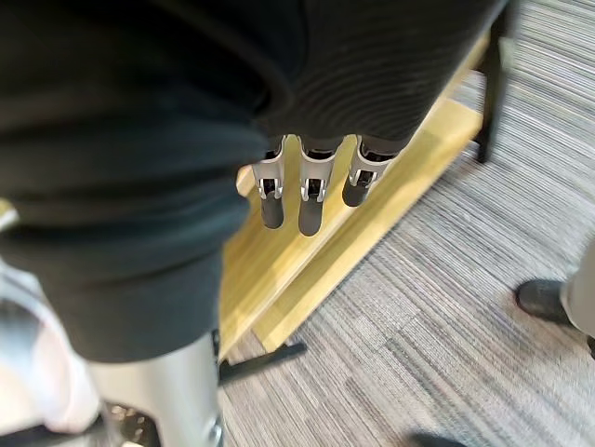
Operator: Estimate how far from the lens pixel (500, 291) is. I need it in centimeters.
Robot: approximately 46.0 centimeters
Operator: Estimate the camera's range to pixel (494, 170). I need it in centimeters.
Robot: approximately 49.3 centimeters
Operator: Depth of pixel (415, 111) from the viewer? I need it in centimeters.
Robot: approximately 6.8 centimeters
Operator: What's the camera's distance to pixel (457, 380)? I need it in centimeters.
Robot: approximately 46.7 centimeters
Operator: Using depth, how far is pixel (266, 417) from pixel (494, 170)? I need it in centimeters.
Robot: approximately 68.1 centimeters
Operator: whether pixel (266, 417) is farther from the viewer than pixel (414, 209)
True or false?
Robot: true
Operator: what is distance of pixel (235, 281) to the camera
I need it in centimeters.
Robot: approximately 39.0 centimeters
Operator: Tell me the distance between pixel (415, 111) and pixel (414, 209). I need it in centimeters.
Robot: approximately 51.8 centimeters
